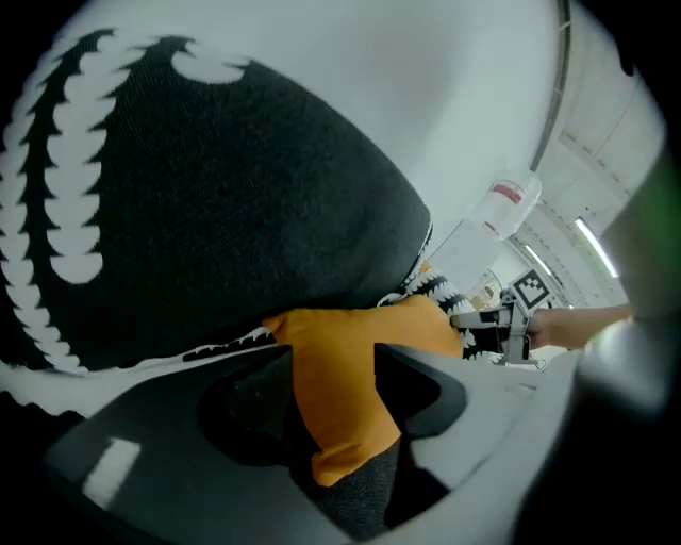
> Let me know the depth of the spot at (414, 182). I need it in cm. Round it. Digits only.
32
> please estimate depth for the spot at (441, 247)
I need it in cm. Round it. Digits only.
89
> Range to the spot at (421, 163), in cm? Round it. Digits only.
29
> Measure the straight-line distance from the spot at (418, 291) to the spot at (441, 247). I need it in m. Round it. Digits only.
0.68
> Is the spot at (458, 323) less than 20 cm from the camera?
No.
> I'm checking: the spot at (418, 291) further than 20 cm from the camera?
Yes.
